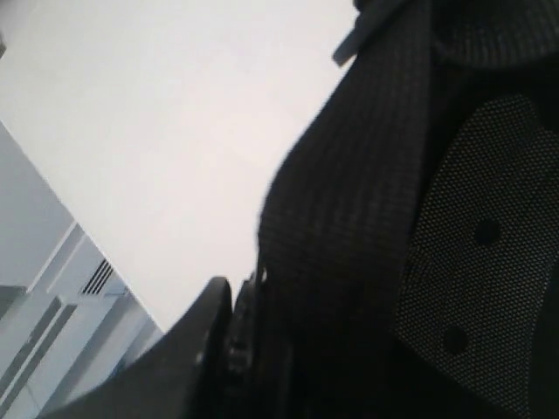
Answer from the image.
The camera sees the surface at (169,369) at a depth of 7.3 cm.
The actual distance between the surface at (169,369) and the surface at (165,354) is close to 0.5 cm.
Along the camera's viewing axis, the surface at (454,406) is 6.2 cm out.
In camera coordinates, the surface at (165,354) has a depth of 7.8 cm.
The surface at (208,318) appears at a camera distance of 9.1 cm.
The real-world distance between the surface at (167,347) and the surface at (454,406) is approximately 4.9 cm.
